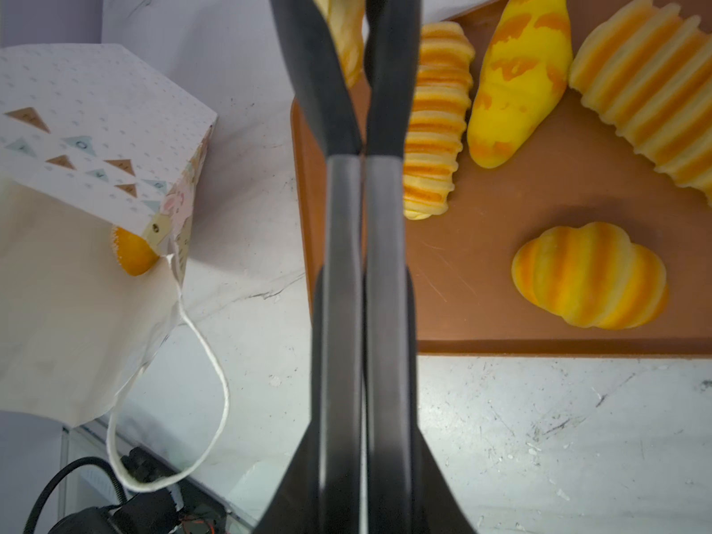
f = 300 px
What's farther from the viewpoint: the surface at [442, 459] or the surface at [284, 267]?
the surface at [284, 267]
What's farther from the viewpoint: the surface at [197, 68] or the surface at [519, 202]?
the surface at [197, 68]
What's farther from the viewpoint: the surface at [271, 100] or the surface at [526, 373]?
the surface at [271, 100]
From where this photo was taken, how far away is the surface at [10, 445]? Use cm. A rough figure will do.
about 52 cm
Give me the direct distance from the surface at [519, 202] to the surface at [197, 68]. Use cm. A rough figure will do.
about 42 cm
The surface at [271, 100] and the surface at [526, 373]: distance? Use cm. A rough figure will do.
about 37 cm
